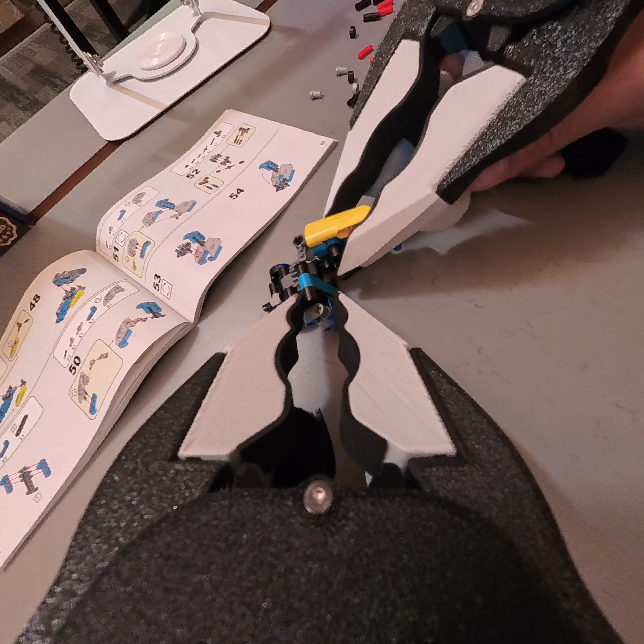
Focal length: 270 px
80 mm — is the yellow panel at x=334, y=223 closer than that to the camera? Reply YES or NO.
NO
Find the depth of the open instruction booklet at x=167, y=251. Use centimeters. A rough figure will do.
20
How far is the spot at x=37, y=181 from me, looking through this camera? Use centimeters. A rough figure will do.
29
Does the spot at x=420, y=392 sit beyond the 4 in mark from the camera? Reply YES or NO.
NO
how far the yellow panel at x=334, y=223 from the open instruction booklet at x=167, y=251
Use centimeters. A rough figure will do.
13
